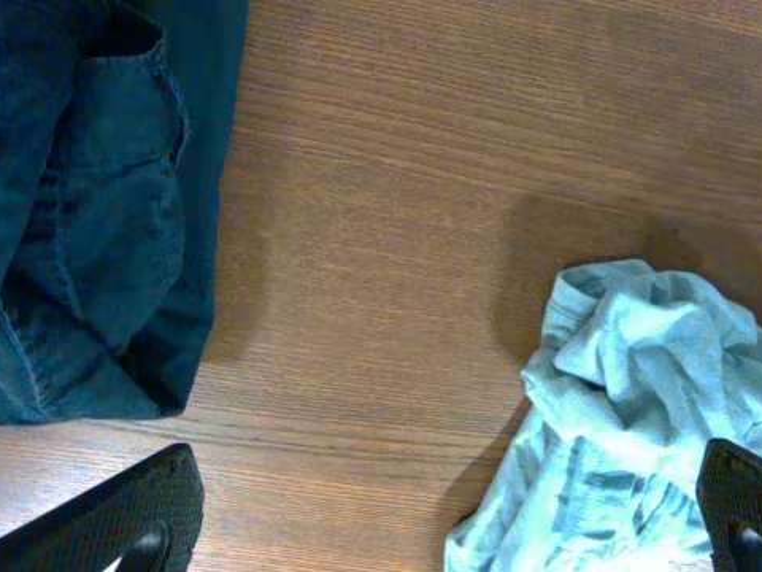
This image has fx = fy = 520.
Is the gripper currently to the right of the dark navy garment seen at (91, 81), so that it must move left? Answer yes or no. yes
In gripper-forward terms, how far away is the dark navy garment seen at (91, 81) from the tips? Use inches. 5.2 in in the pointing direction.
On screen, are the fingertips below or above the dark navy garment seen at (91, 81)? The fingertips appear below the dark navy garment seen at (91, 81) in the image.
